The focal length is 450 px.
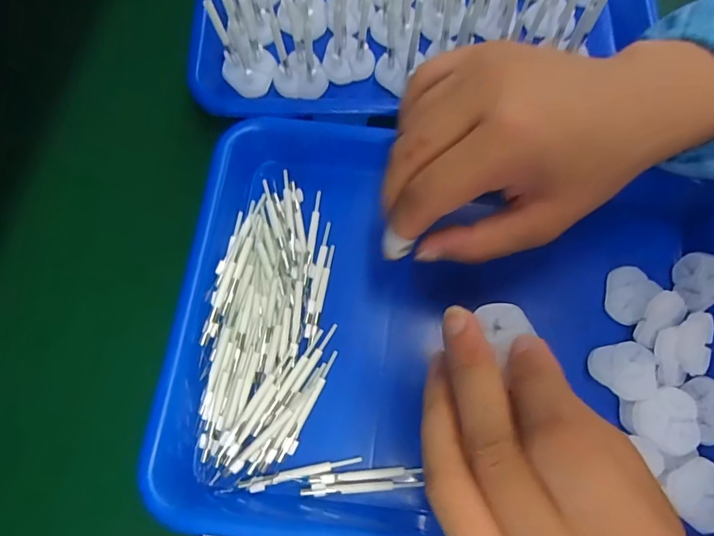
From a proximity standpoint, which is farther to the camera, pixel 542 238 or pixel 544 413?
pixel 542 238

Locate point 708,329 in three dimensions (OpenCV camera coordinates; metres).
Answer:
(0.211, 0.037, 0.259)

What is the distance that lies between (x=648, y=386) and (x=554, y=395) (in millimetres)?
155

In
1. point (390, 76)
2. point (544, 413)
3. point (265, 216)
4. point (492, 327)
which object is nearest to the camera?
point (544, 413)

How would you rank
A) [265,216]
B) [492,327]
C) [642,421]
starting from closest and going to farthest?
1. [492,327]
2. [642,421]
3. [265,216]

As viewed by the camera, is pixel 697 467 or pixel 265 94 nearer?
pixel 697 467

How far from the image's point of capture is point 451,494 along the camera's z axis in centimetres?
15.5

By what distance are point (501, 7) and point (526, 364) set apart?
30.6 centimetres

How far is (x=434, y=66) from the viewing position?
0.241 m

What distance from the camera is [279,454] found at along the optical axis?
25.6 cm

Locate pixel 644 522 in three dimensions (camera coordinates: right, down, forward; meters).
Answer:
(0.086, 0.077, 0.126)

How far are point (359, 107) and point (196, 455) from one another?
24.2 cm

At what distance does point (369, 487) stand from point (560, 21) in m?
0.358

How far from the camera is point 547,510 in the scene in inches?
5.33

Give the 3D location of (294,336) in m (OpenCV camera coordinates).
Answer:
(-0.038, 0.042, 0.277)

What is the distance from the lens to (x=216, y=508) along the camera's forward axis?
240 millimetres

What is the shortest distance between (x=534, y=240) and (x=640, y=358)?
0.112m

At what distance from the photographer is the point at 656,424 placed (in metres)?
0.244

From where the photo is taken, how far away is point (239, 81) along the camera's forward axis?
337 mm

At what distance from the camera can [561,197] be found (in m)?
0.210

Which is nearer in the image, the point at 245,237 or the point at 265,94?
the point at 245,237

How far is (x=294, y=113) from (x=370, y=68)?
0.244ft

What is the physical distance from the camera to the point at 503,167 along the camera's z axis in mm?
195
